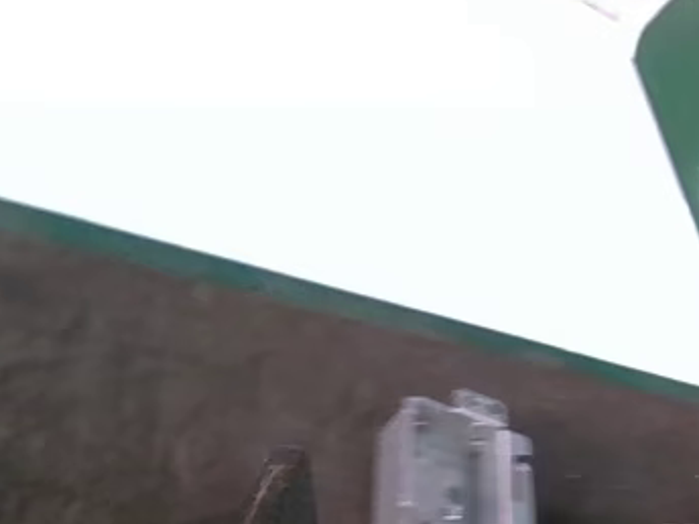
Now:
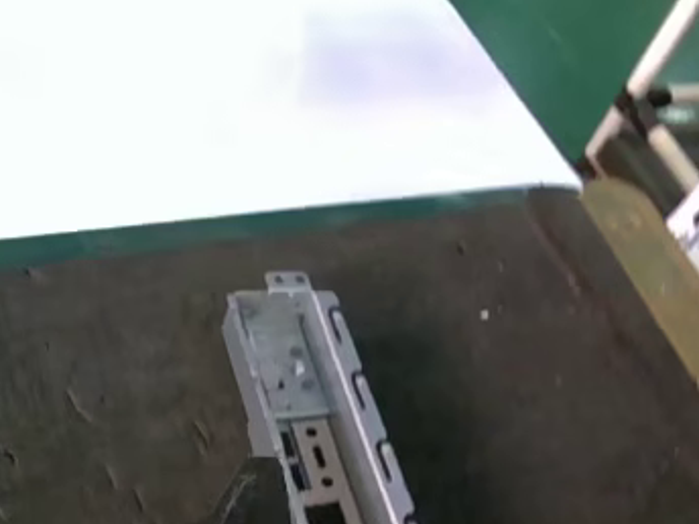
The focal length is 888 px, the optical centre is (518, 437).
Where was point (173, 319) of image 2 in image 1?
[329, 402]
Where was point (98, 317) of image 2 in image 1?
[247, 368]
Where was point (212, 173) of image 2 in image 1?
[410, 270]
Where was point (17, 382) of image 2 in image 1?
[123, 407]
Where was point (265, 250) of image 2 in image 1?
[454, 363]
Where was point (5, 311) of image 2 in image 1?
[148, 322]
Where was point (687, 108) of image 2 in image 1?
out of view
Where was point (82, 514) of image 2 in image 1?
out of view
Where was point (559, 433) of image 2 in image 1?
out of view
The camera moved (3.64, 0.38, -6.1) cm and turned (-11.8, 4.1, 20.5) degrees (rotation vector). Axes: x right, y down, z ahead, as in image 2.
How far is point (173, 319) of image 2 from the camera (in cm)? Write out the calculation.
In image 1: (329, 402)
Lens distortion: small
With the camera's turn undone = (329, 402) rotated by (11.8, -4.1, -20.5) degrees = (224, 300)
Shift in x = 224 - 173 = 51 px
Pixels from centre = 224 - 518 = -294 px
Depth = (focal length * move right - pixels from centre * move ahead) / shift = (888 * 3.64 - (-294) * (-6.1)) / 51 = (3232.32 - 1793.4) / 51 = 1438.92 / 51 = 28.2 cm
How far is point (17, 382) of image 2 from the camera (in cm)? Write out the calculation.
In image 1: (123, 407)
Lens distortion: small
With the camera's turn undone = (123, 407) rotated by (11.8, -4.1, -20.5) degrees = (22, 381)
Shift in x = 22 - 17 = 5 px, too small to triangulate
Depth by eye ≈ 24.0 cm
